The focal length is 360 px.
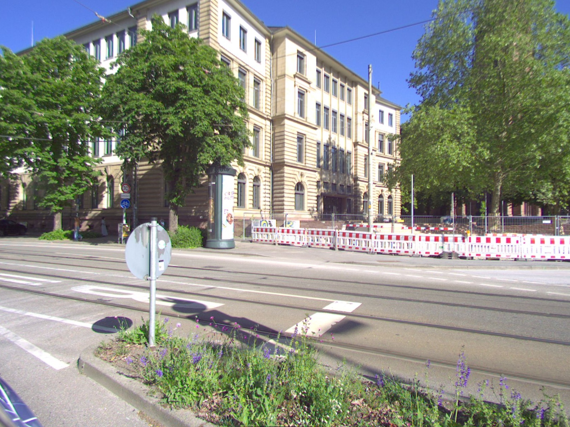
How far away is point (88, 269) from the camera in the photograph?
1095cm

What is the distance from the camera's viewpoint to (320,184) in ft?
131

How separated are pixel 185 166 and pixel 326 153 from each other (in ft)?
80.1

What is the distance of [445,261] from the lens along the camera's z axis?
15222 mm

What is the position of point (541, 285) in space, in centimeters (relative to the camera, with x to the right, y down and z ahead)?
(645, 176, 898)

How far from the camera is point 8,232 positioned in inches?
1285

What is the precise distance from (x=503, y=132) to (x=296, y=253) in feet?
74.6

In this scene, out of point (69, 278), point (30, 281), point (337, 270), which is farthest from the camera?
point (337, 270)

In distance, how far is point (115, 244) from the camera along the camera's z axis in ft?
74.9

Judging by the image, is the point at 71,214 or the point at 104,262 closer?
the point at 104,262

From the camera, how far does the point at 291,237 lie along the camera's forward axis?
26378mm

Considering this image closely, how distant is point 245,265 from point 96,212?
86.8 feet

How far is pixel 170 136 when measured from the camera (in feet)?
56.3

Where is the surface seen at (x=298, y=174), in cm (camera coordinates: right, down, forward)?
(132, -377, 3545)

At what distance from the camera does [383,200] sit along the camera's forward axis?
2131 inches

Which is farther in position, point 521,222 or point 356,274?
point 521,222

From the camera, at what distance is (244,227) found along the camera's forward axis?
94.9ft

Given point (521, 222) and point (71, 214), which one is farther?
point (521, 222)

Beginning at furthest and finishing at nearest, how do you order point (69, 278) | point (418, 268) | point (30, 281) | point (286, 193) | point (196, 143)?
point (286, 193) → point (196, 143) → point (418, 268) → point (69, 278) → point (30, 281)

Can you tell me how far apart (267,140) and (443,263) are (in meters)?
24.0

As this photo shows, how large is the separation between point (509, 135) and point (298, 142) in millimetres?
18689

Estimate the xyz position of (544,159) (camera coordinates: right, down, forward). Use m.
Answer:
(18.86, -3.81, 26.00)

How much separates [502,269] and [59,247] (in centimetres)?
2333
